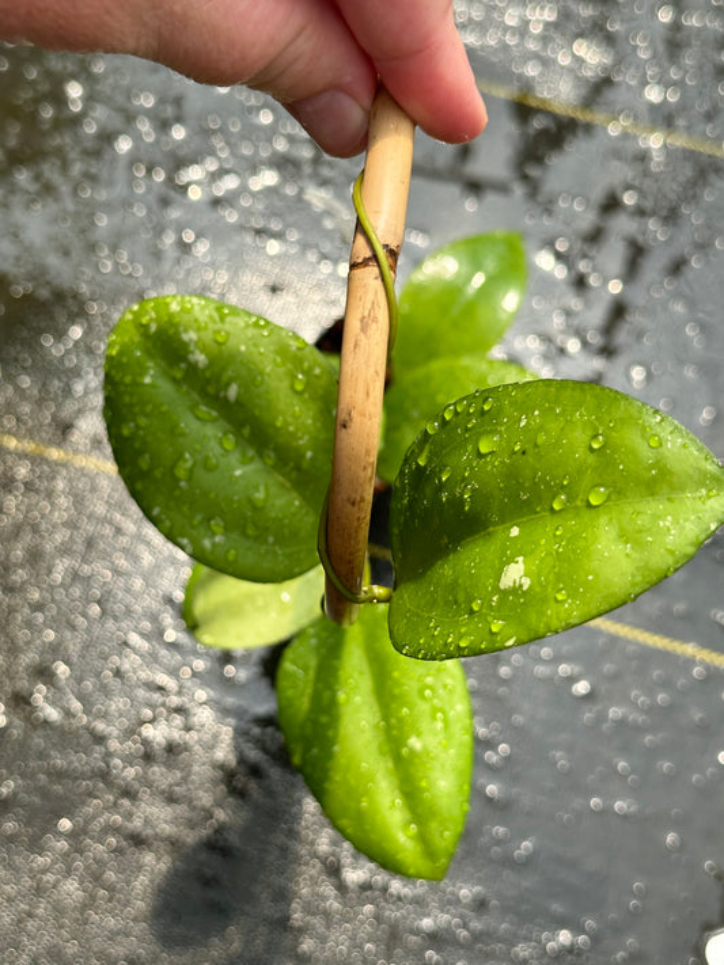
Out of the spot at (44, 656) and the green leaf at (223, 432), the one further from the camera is the spot at (44, 656).
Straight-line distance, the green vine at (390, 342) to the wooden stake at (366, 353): 2 in.
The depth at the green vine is 13 in.
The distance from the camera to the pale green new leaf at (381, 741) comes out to 13 in.
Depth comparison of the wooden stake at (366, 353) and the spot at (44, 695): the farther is the spot at (44, 695).
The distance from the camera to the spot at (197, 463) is 13 in.
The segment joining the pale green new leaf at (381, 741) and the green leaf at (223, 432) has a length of 4 in.
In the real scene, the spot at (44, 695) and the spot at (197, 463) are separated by 6 in, point to point.
